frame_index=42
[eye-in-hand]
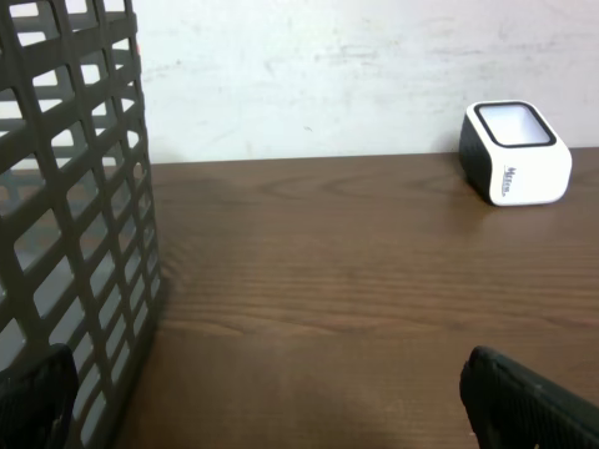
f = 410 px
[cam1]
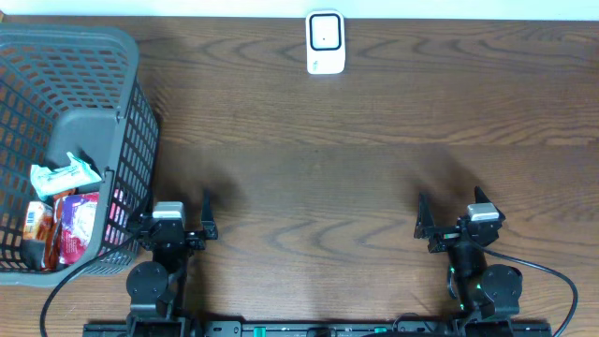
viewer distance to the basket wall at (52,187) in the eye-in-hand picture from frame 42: 15.8 centimetres
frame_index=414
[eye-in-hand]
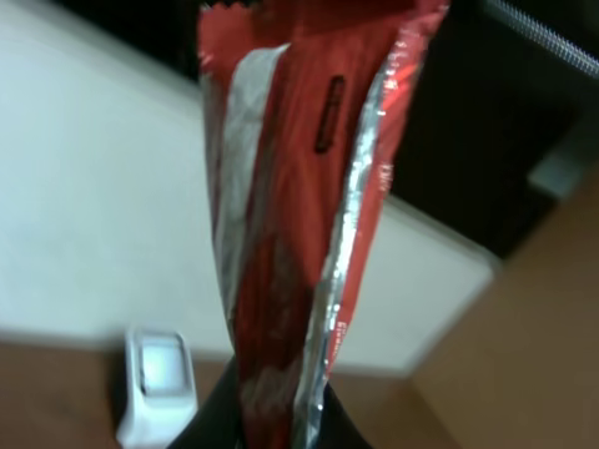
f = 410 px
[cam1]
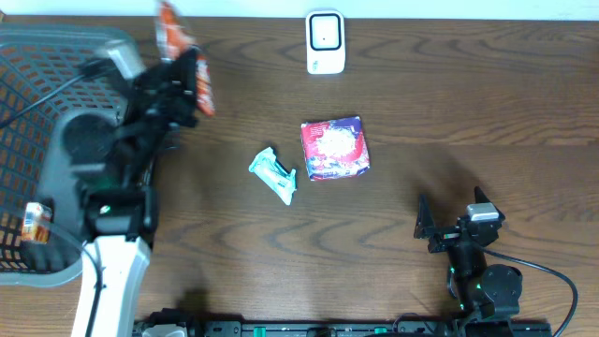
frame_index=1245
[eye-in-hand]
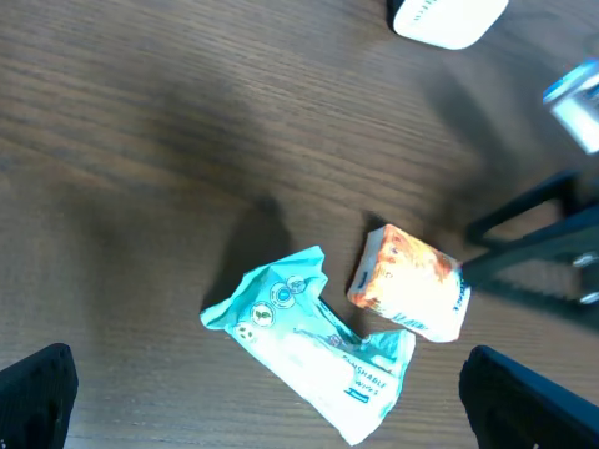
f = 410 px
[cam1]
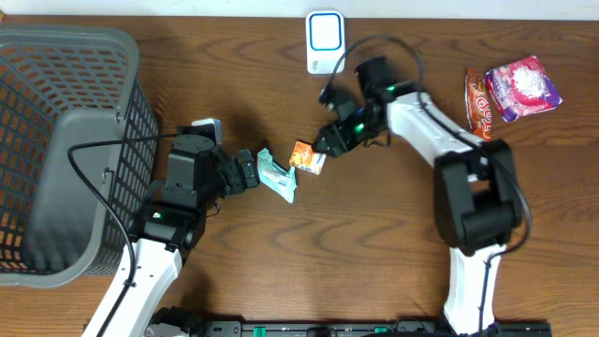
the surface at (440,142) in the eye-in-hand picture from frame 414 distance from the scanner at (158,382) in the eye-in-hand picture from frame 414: 60.3 centimetres
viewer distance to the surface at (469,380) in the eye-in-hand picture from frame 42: 9.6 centimetres
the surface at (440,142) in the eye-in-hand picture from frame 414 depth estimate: 74.5 centimetres
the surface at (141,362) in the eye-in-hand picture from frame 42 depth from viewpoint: 28.8 centimetres
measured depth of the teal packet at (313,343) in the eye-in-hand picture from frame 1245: 21.1 centimetres
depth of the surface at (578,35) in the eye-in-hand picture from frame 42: 54.3 centimetres
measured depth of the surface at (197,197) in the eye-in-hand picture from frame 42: 51.3 centimetres
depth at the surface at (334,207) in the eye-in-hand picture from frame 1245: 29.1 centimetres
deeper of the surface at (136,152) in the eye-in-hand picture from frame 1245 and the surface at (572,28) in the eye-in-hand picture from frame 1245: the surface at (572,28) in the eye-in-hand picture from frame 1245
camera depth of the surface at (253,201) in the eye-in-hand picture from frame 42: 50.1 centimetres
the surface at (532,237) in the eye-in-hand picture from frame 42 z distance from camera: 42.8 centimetres
